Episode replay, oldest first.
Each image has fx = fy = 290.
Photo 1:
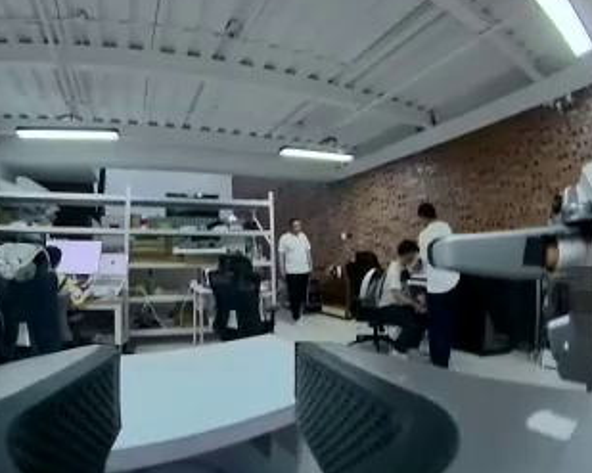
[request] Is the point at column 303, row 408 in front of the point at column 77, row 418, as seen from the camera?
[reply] no
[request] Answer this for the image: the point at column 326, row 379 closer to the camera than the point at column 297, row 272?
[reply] yes
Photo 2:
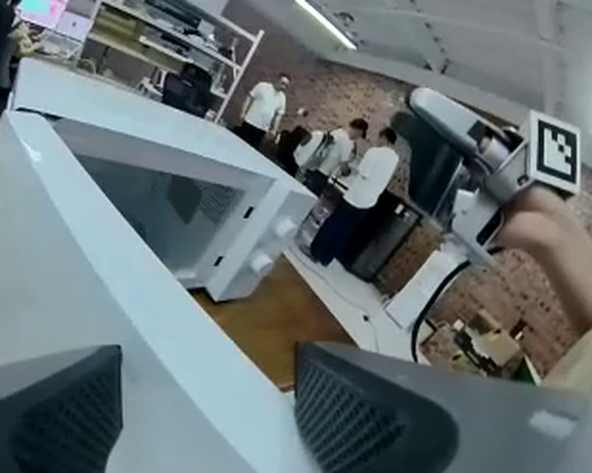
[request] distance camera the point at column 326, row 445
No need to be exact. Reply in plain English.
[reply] The depth is 3 inches.
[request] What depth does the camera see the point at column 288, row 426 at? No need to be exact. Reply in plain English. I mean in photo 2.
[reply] Close to 4 inches.
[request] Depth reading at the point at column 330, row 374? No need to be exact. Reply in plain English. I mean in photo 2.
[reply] Close to 3 inches.
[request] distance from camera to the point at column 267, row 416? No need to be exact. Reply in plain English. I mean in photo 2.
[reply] Roughly 4 inches from the viewpoint.
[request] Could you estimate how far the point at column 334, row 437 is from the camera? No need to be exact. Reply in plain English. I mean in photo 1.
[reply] Roughly 3 inches from the viewpoint.
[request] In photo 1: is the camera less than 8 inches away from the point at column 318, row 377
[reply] yes
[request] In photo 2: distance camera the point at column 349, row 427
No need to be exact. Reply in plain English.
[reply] I'd estimate 3 inches.
